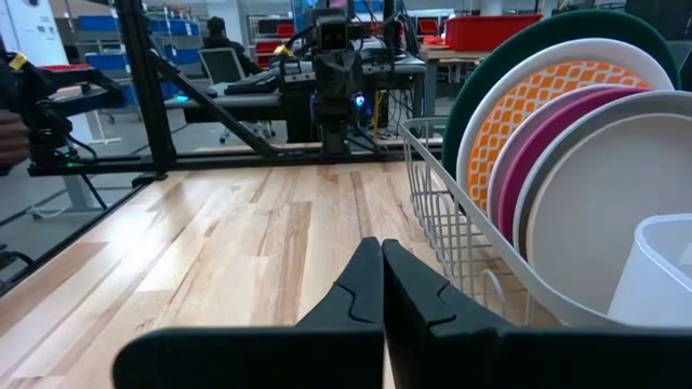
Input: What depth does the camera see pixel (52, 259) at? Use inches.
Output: That's 17.4 inches.
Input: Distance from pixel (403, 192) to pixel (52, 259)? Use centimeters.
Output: Close to 51.4 centimeters.
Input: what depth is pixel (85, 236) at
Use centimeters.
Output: About 49.9 centimeters.
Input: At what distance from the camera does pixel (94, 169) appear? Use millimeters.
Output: About 760 millimeters from the camera.
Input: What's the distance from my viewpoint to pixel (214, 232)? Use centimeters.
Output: The depth is 50.4 centimeters.
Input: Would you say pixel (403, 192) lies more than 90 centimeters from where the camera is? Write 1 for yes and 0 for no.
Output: 0
